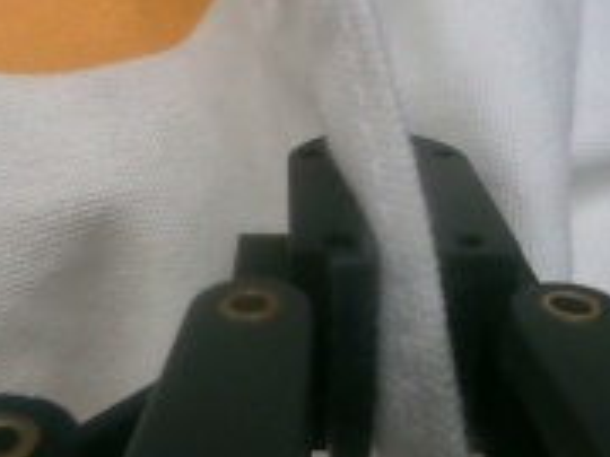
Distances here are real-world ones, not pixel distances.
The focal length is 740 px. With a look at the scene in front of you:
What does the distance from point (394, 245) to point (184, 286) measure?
5.9cm

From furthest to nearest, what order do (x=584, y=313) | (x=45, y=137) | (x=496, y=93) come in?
(x=45, y=137), (x=496, y=93), (x=584, y=313)

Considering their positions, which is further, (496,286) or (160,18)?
(160,18)

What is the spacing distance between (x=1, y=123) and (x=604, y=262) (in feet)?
0.384

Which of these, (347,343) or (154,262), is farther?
(154,262)

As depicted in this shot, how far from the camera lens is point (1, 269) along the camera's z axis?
0.397 ft

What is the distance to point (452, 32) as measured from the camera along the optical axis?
0.107 metres

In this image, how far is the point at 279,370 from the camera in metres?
0.067

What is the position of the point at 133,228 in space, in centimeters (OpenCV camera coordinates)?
(-3.0, 0.0, 13.0)

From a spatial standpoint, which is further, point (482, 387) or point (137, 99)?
point (137, 99)

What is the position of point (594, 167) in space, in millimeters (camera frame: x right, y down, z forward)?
(57, -12, 145)

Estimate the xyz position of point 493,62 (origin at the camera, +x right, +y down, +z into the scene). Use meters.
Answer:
(0.027, -0.024, 0.105)

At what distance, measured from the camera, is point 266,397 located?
0.209 feet

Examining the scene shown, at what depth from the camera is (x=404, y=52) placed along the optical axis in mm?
111

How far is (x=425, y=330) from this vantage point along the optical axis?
0.079m

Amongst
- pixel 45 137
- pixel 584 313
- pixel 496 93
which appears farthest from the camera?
pixel 45 137

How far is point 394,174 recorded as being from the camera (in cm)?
8.7

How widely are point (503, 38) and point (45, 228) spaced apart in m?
0.079

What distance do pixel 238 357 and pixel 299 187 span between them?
0.034 meters

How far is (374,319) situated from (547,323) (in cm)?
2.0

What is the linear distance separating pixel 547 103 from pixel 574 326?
0.046 metres

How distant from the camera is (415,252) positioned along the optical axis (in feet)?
0.267

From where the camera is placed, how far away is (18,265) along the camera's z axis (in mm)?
122
